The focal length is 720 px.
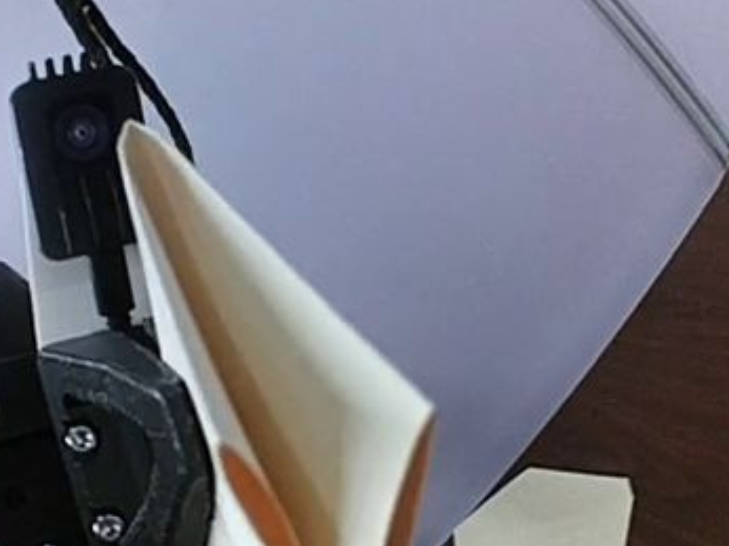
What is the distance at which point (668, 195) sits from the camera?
0.88 m

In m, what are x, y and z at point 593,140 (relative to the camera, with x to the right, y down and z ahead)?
(0.282, -0.161, 0.840)

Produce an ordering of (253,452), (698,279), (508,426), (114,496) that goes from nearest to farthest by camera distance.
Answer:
(253,452) < (114,496) < (698,279) < (508,426)

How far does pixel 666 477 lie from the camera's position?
0.56 m

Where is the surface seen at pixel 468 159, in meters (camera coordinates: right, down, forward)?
(0.118, -0.127, 0.794)

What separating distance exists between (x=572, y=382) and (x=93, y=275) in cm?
74.6

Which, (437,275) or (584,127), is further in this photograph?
(584,127)

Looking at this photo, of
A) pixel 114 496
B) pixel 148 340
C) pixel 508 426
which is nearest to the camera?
pixel 114 496

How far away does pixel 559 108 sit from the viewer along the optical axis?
82.6 centimetres

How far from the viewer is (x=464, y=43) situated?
31.05 inches

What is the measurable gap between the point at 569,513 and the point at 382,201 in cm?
37.5

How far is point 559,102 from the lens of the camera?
0.83 metres

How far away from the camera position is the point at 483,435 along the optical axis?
80.6 centimetres

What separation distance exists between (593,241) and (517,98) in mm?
196

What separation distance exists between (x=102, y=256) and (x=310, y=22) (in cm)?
62.1

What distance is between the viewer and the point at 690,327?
0.68 meters

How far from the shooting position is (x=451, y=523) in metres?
0.80

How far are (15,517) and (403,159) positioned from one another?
2.138 ft

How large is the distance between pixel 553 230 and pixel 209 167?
0.40 meters

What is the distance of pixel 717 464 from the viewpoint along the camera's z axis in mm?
524

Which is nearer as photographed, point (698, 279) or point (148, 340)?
point (148, 340)

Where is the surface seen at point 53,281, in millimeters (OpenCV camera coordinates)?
(-81, 3, 174)

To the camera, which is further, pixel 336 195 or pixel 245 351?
pixel 336 195
